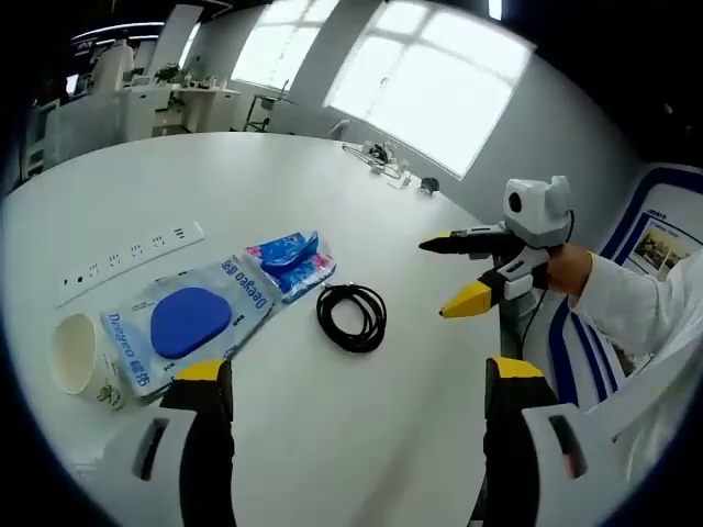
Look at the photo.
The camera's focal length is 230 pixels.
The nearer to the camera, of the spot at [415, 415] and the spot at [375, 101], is the spot at [415, 415].
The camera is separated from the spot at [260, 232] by 0.39 m.
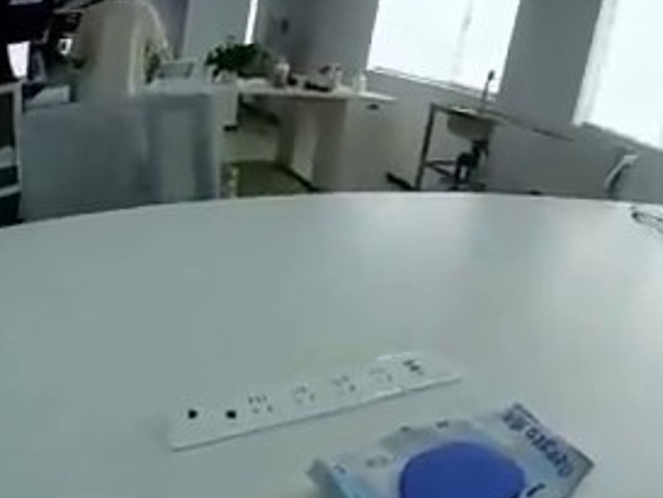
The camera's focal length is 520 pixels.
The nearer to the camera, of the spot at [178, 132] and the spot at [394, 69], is the spot at [178, 132].
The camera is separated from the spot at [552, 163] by 2.76 m.
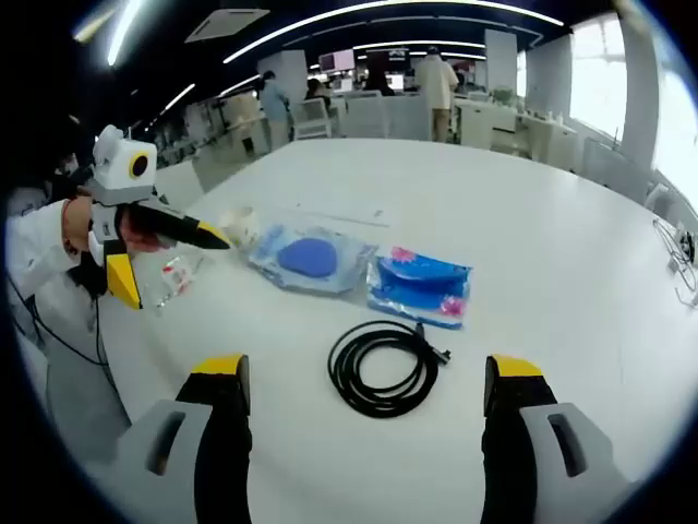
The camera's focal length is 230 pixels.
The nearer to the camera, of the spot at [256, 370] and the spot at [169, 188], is the spot at [256, 370].
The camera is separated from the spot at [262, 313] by 0.31 m.
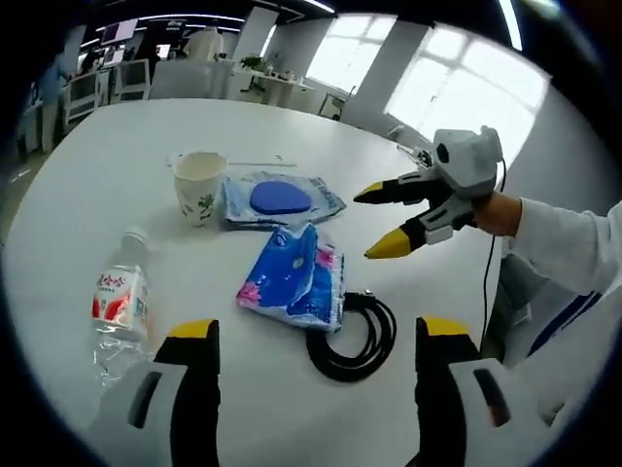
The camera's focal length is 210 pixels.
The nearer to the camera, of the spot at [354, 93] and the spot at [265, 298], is the spot at [265, 298].
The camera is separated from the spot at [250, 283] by 0.21 m.
